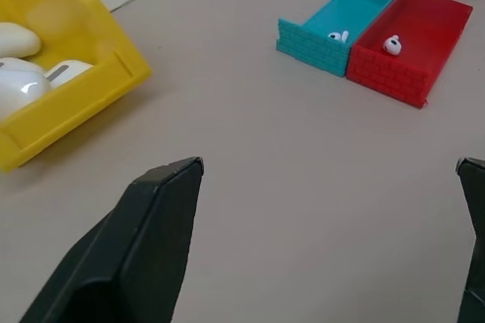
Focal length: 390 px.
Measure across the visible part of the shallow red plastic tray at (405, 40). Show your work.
Actual size ≈ 7.9 cm
Edge pixels: (372, 24), (446, 61)
Size in the image = sqrt((446 - 372)^2 + (61 - 24)^2) = 83 px
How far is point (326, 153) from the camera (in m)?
0.285
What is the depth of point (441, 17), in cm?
40.7
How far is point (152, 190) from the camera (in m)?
0.075
